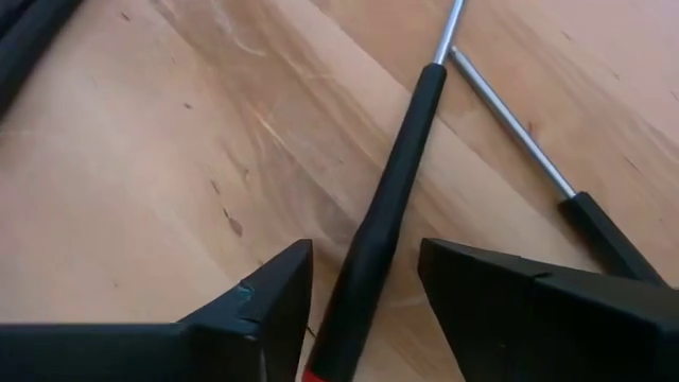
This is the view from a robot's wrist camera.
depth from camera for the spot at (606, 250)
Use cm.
Close to 9.5 cm.

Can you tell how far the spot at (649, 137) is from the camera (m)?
That's 0.100 m.

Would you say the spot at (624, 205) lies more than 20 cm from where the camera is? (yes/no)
No.

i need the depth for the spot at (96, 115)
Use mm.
The spot at (96, 115) sits about 125 mm away.

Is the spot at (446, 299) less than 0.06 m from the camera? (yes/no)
No.

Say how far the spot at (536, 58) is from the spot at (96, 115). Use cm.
Somewhere around 15.3 cm.

